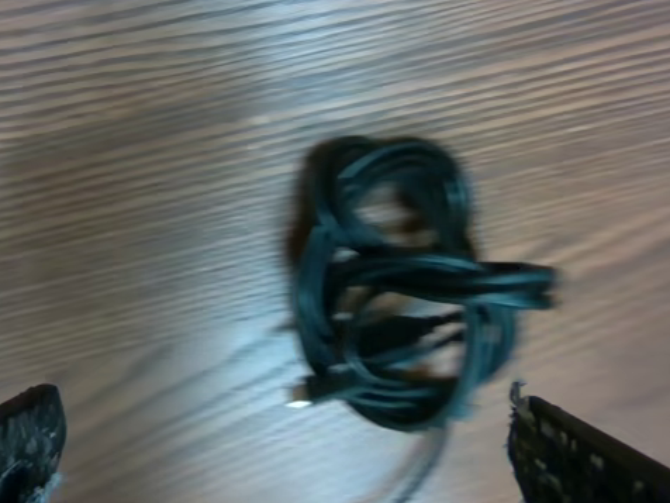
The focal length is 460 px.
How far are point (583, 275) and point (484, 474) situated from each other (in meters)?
0.124

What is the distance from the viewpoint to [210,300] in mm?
185

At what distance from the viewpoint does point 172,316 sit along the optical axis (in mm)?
183

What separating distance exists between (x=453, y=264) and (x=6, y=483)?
0.126 meters

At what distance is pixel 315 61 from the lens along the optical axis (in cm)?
16.0

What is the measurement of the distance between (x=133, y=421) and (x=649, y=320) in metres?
0.257

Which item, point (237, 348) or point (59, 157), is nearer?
point (59, 157)

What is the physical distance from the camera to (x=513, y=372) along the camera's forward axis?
0.237 meters

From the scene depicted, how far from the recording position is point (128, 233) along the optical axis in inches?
6.56

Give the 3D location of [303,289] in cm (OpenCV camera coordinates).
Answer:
(-1.2, 1.4, 17.1)

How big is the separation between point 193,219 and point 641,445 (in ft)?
0.940

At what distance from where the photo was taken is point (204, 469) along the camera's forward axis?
0.714 ft

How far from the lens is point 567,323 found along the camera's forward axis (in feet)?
0.763

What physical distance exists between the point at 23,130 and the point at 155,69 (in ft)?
0.163

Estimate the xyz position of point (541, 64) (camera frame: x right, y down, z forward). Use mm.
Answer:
(77, -71, 180)

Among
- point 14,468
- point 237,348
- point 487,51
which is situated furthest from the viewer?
point 237,348

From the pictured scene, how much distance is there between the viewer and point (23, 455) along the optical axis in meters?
0.076

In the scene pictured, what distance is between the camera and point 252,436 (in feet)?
0.709

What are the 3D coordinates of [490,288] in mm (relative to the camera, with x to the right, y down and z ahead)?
(47, 11, 143)

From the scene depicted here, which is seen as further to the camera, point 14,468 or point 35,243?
point 35,243

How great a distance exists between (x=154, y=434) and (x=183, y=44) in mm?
166

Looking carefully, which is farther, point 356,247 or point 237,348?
point 237,348

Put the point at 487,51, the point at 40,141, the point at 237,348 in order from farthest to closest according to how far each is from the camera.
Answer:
the point at 237,348, the point at 487,51, the point at 40,141
